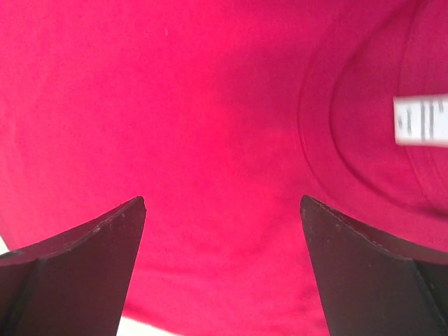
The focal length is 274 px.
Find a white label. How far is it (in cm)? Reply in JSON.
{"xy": [420, 119], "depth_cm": 16.0}
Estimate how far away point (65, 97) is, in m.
0.287
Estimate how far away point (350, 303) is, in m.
0.093
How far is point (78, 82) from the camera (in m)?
0.271
